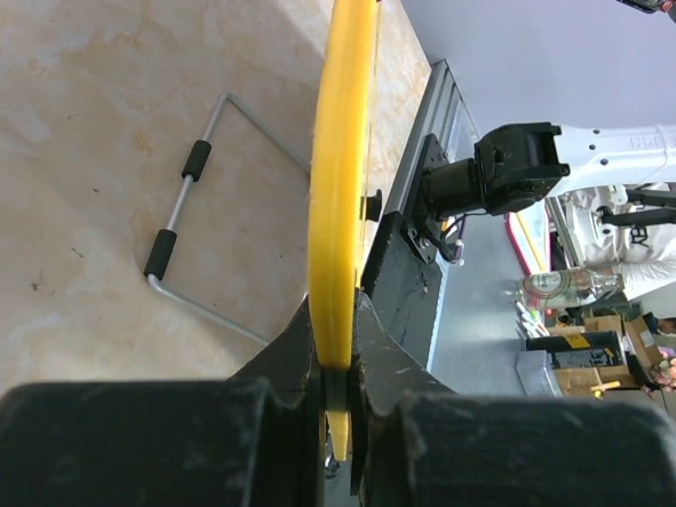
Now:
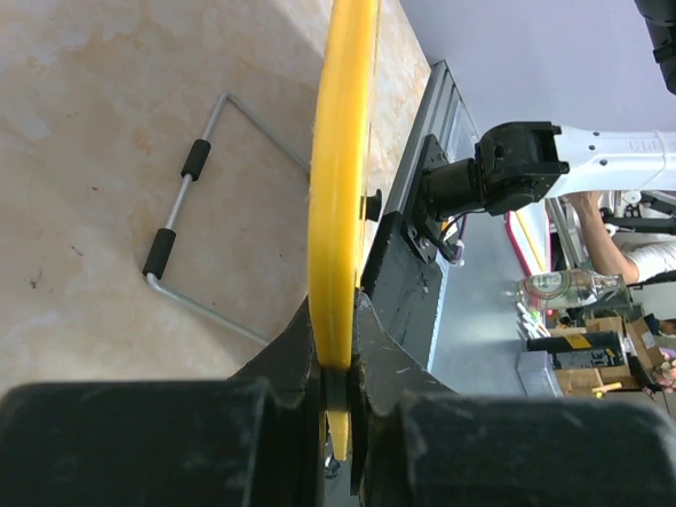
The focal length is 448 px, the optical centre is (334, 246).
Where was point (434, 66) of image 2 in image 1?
[434, 66]
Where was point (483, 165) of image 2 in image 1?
[483, 166]
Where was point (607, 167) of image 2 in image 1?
[608, 166]
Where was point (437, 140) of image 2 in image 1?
[437, 139]
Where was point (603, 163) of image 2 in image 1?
[604, 162]
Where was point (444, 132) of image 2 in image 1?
[444, 131]
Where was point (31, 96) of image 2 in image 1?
[32, 98]
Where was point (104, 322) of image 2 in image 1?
[105, 323]
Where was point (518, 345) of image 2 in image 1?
[517, 344]
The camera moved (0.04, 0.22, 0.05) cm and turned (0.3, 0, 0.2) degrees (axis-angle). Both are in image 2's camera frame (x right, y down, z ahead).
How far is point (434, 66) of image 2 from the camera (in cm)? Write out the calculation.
Match in image 1: (434, 66)
Lens distortion: small
With the camera's turn undone = (434, 66) rotated by (-0.3, 0, -0.2) degrees = (433, 68)
Shift in y = 68 - 66 = 2 px, too small to triangulate
Depth ≈ 74.5 cm
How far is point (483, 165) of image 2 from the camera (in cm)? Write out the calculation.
Match in image 1: (483, 166)
Lens distortion: small
With the camera's turn undone = (483, 166) rotated by (-0.3, 0, -0.2) degrees = (483, 168)
Shift in y = 168 - 165 = 3 px, too small to triangulate
Depth ≈ 47.7 cm
